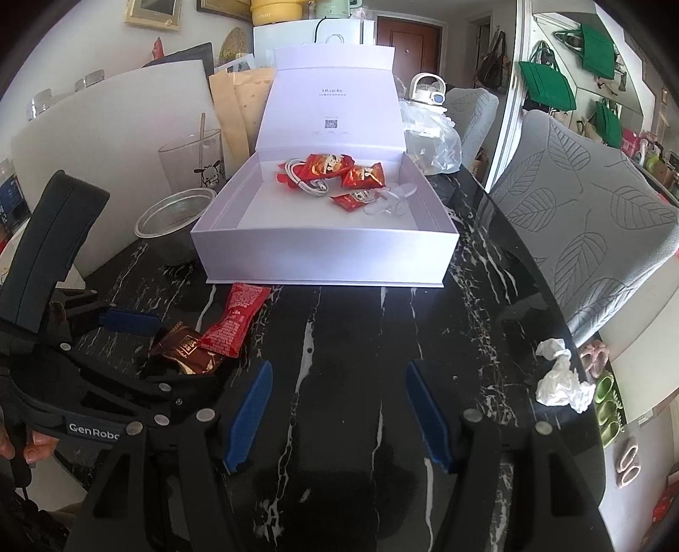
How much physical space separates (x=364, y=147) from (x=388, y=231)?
0.720 ft

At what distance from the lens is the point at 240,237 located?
19.1cm

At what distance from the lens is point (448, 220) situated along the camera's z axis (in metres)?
0.205

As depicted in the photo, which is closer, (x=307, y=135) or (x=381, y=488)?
(x=381, y=488)

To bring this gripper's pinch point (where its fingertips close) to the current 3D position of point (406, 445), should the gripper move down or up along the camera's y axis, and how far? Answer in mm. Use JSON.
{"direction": "down", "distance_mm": 58}

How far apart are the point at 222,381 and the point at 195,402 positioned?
39mm

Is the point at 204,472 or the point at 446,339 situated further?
the point at 446,339

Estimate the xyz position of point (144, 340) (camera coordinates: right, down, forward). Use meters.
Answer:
(-0.172, 0.041, 0.182)

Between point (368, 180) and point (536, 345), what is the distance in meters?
0.284

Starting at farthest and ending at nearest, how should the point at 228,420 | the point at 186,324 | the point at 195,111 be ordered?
the point at 195,111 > the point at 186,324 > the point at 228,420

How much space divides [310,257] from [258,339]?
0.248ft

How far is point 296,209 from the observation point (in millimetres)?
309

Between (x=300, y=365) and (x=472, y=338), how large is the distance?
13.8 centimetres

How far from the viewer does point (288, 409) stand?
15.5 cm

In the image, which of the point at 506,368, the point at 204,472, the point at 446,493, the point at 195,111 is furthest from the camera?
the point at 195,111

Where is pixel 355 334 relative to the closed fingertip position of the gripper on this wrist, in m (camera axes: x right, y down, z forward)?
(0.012, -0.006, 0.065)

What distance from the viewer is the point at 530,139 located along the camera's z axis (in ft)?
1.219

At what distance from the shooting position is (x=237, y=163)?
15.56 inches

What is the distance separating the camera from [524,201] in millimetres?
404

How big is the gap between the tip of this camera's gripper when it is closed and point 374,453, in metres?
0.064

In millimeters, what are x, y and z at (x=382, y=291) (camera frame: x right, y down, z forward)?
(39, -3, 225)

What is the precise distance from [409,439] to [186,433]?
13.0cm

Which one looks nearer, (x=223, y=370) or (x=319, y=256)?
(x=223, y=370)

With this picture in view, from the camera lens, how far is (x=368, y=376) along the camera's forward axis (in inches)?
6.77

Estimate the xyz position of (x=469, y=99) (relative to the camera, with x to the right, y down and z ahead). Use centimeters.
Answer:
(38.6, -56.8, 53.3)

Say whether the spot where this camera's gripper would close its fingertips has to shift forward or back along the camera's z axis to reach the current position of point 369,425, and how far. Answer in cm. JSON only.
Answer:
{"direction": "forward", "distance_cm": 2.0}

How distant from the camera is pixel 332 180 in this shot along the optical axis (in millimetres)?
357
